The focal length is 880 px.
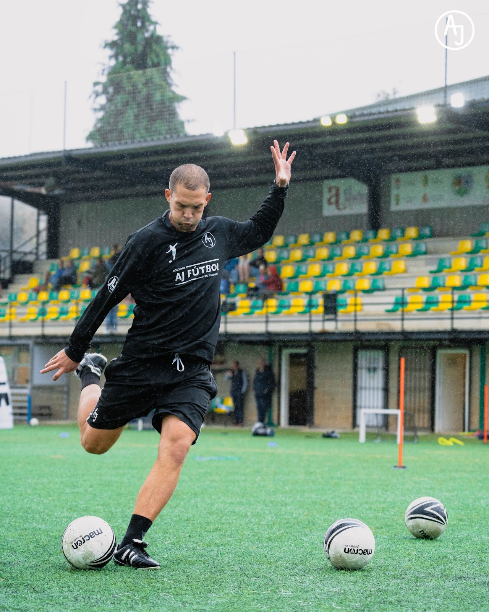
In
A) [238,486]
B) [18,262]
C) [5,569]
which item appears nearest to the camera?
[5,569]

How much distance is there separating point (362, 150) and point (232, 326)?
233 inches

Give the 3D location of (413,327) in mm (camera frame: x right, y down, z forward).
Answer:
(4002, 510, 20672)

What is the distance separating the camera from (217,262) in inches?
192

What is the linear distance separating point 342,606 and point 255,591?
459 mm

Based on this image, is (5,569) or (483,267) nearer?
(5,569)

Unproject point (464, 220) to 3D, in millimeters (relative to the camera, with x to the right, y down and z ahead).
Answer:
(6100, -2369, 24281)

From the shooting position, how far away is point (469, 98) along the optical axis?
2003 centimetres

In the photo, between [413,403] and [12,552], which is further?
[413,403]

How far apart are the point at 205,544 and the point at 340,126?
668 inches

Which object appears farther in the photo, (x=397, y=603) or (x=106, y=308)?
(x=106, y=308)

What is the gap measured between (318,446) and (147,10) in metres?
37.9

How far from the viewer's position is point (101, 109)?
4019cm

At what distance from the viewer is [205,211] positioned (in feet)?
93.8

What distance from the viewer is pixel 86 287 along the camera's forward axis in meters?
27.0

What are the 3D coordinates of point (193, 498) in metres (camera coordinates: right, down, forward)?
(-0.46, 1.76, 8.00)

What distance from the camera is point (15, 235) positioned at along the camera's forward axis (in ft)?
105

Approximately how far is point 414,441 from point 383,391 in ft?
16.1

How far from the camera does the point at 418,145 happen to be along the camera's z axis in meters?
23.4

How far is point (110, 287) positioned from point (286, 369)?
20193mm

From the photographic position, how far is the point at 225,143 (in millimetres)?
23359

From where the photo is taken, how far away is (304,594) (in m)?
3.92

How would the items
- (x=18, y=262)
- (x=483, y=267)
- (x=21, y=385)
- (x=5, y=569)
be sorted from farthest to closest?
(x=18, y=262) > (x=21, y=385) > (x=483, y=267) > (x=5, y=569)
